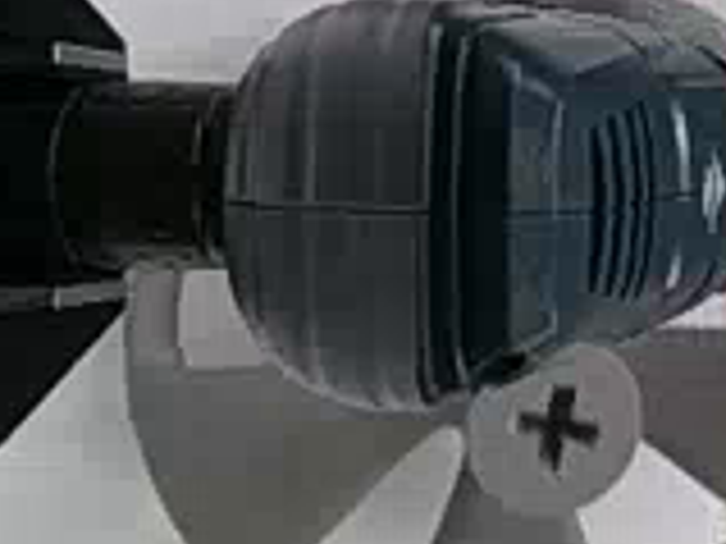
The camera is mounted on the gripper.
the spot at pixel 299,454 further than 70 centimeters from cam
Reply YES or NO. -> NO
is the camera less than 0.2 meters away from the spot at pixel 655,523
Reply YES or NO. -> NO
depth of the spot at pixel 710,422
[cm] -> 36.3 centimeters
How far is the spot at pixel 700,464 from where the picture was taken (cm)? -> 36.8 centimeters
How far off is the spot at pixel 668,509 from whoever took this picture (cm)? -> 51.0 centimeters
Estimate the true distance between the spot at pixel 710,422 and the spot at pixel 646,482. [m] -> 0.157 meters
